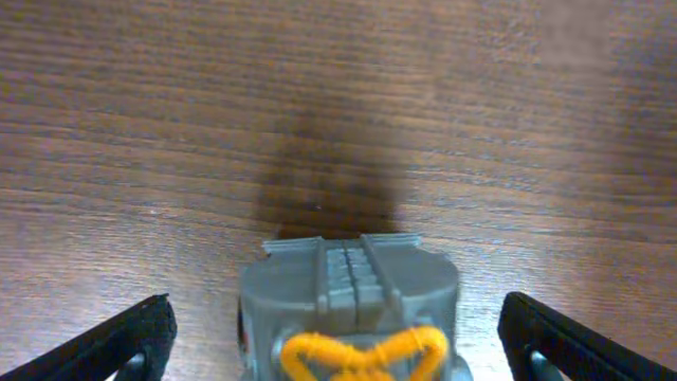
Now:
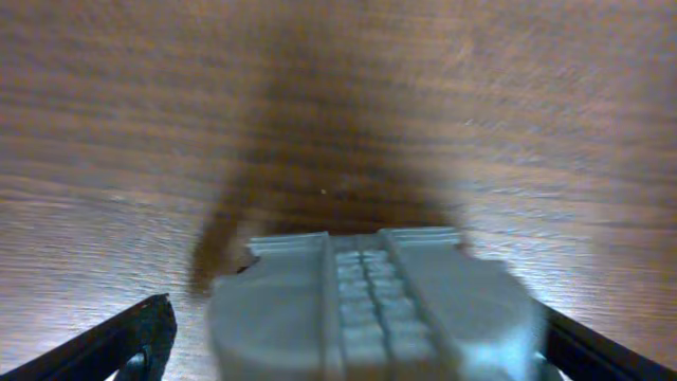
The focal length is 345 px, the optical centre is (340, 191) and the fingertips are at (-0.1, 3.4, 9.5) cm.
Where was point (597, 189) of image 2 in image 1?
[540, 205]
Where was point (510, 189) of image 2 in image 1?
[469, 205]
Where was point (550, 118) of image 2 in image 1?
[499, 147]
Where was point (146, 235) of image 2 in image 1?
[174, 242]
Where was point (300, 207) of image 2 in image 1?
[301, 220]
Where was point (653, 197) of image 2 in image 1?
[588, 211]
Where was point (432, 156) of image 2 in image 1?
[405, 178]
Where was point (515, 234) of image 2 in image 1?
[475, 241]
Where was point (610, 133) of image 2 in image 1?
[548, 160]
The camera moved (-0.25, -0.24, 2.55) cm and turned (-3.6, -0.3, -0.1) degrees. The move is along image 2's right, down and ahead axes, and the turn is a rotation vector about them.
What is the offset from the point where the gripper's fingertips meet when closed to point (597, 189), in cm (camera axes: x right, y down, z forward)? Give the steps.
Same point in image 1: (540, 205)
Lens distortion: small
Without the rotation = (540, 205) rotated by (3.6, 0.3, 0.1) degrees = (542, 184)
Parallax in x = 542 − 597 = -55 px
Pixels from centre = 542 − 340 = 202 px
Depth = (focal length × move right − pixels from centre × move ahead) / parallax = (345 × (-0.25) − 202 × 2.55) / (-55) = (-86.25 − 515.1) / (-55) = -601.35 / (-55) = 10.9 cm
Right of the camera = (x − centre x) × depth / focal length = (597 − 340) × 10.9 / 345 = 8.1 cm
Down from the camera = (y − centre y) × depth / focal length = (189 − 191) × 10.9 / 345 = -0.1 cm
From the fingertips = (right, down, depth) − fingertips = (8.1, -0.1, 10.9) − (-0.1, 3.4, 9.5) = (8.2, -3.5, 1.4) cm
Between the fingers? no
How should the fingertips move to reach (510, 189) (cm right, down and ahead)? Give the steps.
Same point in image 1: (469, 205)
Lens distortion: small
Without the rotation = (469, 205) rotated by (3.6, 0.3, 0.1) degrees = (471, 184)
Parallax in x = 471 − 510 = -39 px
Pixels from centre = 471 − 340 = 131 px
Depth = (focal length × move right − pixels from centre × move ahead) / parallax = (345 × (-0.25) − 131 × 2.55) / (-39) = (-86.25 − 334.05) / (-39) = -420.3 / (-39) = 10.8 cm
Right of the camera = (x − centre x) × depth / focal length = (510 − 340) × 10.8 / 345 = 5.3 cm
Down from the camera = (y − centre y) × depth / focal length = (189 − 191) × 10.8 / 345 = -0.1 cm
From the fingertips = (right, down, depth) − fingertips = (5.3, -0.1, 10.8) − (-0.1, 3.4, 9.5) = (5.4, -3.5, 1.3) cm
Between the fingers? no
